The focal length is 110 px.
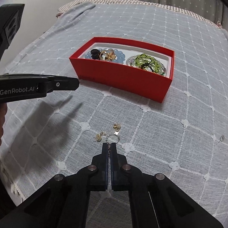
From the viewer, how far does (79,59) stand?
165mm

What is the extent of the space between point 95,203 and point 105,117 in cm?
12.8

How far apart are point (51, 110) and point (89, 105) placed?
78 mm

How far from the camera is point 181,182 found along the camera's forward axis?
104 mm

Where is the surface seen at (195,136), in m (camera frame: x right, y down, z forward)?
(0.134, 0.034, 0.135)

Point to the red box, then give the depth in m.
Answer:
(123, 79), 0.168 m

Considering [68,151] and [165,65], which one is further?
[165,65]

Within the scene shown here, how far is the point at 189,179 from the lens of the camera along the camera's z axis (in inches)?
4.08

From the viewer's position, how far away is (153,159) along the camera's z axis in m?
0.128

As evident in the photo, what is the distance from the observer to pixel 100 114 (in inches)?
6.68

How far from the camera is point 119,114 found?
16.9 centimetres

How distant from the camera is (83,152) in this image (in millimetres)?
141

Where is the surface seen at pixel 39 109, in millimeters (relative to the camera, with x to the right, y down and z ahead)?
(-151, -10, 183)

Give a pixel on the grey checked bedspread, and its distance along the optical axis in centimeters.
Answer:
(191,123), 14.7 centimeters

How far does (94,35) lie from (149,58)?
31.6 cm

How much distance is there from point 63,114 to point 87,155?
0.084m

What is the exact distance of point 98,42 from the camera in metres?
0.211

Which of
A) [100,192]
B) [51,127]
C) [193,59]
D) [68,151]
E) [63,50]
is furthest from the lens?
[63,50]

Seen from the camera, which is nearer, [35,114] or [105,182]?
[105,182]
